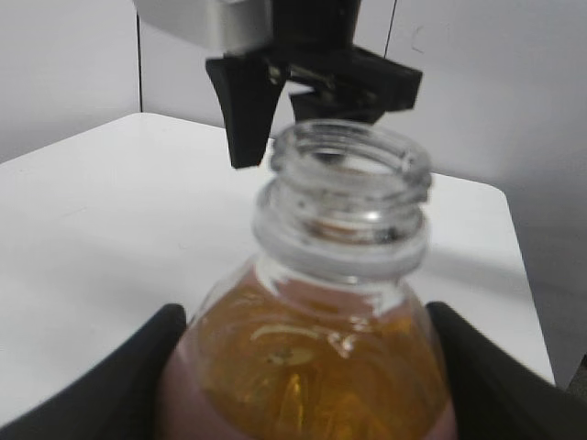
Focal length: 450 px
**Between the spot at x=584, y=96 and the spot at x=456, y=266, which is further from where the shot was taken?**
The spot at x=584, y=96.

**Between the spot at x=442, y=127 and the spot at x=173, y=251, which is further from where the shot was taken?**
The spot at x=442, y=127.

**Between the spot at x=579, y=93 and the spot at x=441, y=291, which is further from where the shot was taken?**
The spot at x=579, y=93.

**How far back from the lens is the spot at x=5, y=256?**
38 cm.

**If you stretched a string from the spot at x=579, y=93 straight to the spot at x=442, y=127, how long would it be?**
16 cm.

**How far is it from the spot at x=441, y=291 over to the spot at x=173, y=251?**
24 cm.

